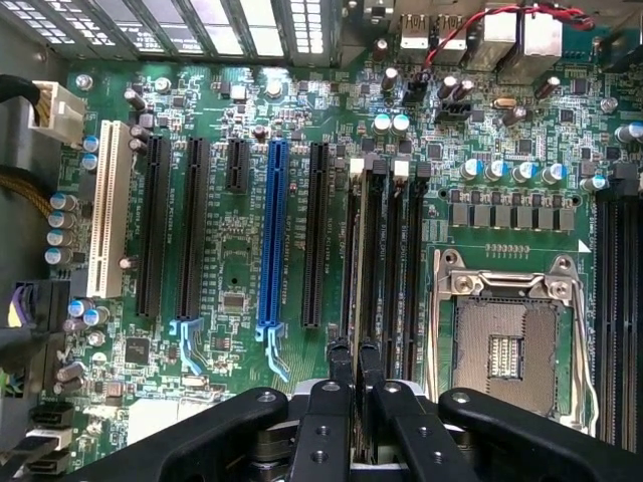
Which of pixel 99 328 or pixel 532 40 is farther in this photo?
pixel 99 328

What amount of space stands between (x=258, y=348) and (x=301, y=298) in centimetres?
3.3

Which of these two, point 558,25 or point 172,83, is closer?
point 558,25

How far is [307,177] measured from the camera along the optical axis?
20.1 cm

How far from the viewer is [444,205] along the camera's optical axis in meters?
0.198

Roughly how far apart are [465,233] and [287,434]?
0.452 feet

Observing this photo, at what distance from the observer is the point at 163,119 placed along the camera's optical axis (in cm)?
20.3

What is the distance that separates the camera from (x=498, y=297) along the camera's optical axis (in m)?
0.192

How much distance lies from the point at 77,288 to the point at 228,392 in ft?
0.302

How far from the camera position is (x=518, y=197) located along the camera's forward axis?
19.7 centimetres

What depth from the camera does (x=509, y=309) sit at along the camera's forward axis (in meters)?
0.193

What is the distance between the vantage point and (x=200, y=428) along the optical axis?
0.086 meters

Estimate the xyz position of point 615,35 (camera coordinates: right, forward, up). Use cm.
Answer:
(14.3, 19.0, 10.2)

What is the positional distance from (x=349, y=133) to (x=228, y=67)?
0.236 ft

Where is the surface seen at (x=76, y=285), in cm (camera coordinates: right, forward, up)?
(-12.3, 19.8, -2.0)

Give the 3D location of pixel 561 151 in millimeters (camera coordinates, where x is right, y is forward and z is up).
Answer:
(122, 198, 48)

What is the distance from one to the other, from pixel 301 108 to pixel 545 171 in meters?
0.126

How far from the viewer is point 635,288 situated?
0.626ft

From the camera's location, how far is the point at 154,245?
0.638 ft

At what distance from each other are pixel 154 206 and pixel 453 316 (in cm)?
15.7
